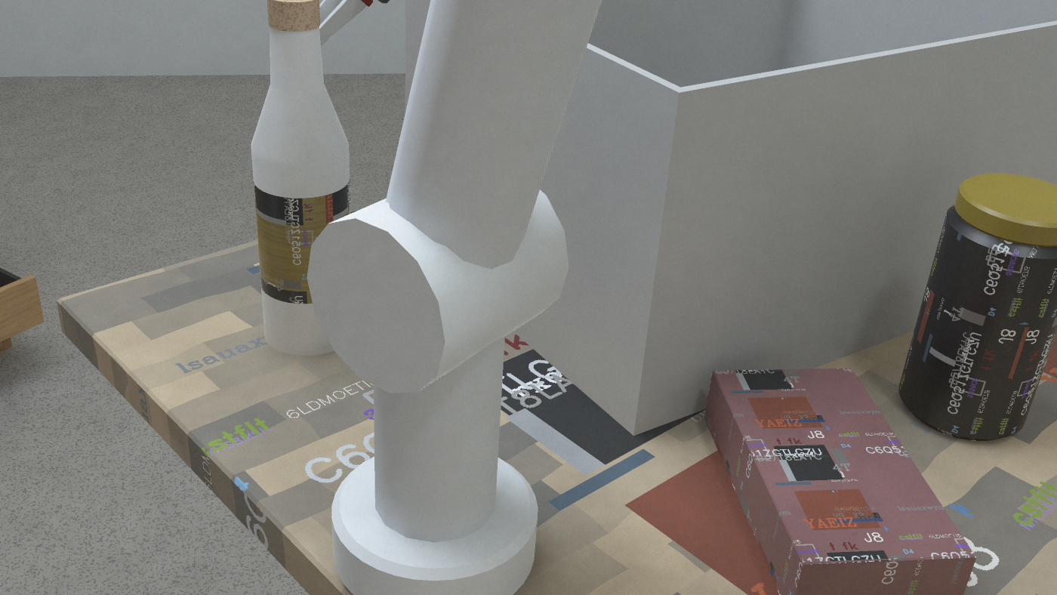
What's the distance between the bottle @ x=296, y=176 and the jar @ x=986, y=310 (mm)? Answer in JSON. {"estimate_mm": 417}
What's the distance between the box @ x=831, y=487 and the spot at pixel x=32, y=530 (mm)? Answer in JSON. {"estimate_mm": 1360}
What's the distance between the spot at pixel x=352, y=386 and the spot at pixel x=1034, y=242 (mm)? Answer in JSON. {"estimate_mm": 415}
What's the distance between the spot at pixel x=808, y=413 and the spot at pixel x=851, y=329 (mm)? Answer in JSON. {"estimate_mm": 139}
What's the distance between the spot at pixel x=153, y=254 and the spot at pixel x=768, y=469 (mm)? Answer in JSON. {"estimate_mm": 1974}
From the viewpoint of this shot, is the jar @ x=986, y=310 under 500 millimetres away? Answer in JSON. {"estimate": false}
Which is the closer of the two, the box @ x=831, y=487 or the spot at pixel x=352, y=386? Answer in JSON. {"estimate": "box @ x=831, y=487"}
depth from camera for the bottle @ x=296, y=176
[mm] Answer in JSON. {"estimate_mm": 665}
